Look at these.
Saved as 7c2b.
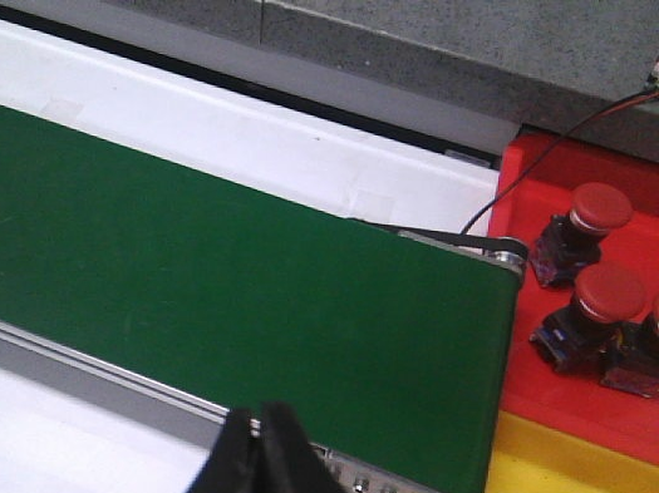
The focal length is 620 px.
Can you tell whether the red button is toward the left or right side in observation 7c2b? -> right
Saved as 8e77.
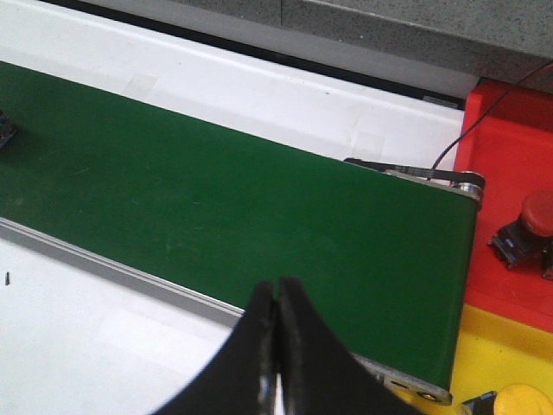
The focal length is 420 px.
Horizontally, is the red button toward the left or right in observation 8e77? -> right
